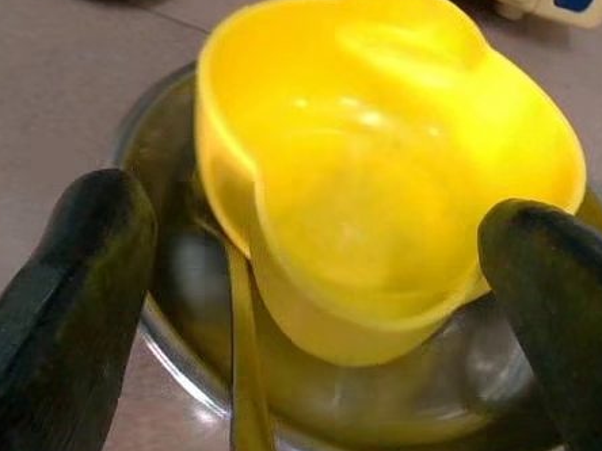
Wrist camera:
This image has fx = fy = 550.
Q: Give the depth of the spot at pixel (320, 321) relative to the camera.
A: 12.3 centimetres
Q: What is the depth value of the thin yellow-tinted utensil at pixel (252, 421)?
A: 9.9 centimetres
Q: Where along the depth axis is the spot at pixel (212, 298), counting from the camera?
A: 14.8 centimetres
Q: Estimate the true distance between the thin yellow-tinted utensil at pixel (252, 421) and the spot at pixel (292, 430).
A: 1.9 centimetres
Q: Give the depth of the spot at pixel (292, 430) relative to the camera.
A: 11.5 centimetres
Q: Please tell me whether the spot at pixel (503, 289) or the spot at pixel (570, 138) is farther from the camera.
A: the spot at pixel (570, 138)
Q: depth from camera for the spot at pixel (465, 341)
A: 16.7 centimetres
Q: From where this photo was taken, how far away is the spot at pixel (468, 333)?
A: 16.9 centimetres
